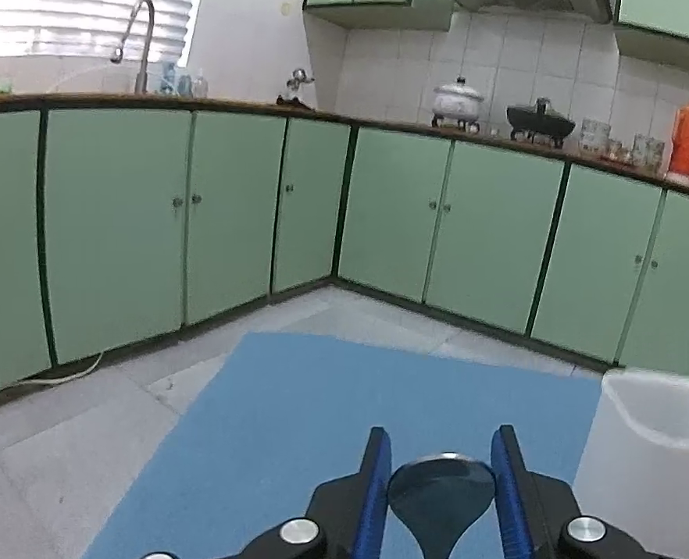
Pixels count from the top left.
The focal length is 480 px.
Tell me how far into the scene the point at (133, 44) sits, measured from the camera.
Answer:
1.5 m
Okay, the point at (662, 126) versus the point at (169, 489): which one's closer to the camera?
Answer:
The point at (169, 489)
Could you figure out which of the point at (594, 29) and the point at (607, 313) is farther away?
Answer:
The point at (594, 29)
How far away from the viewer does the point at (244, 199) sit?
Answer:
1.6 m
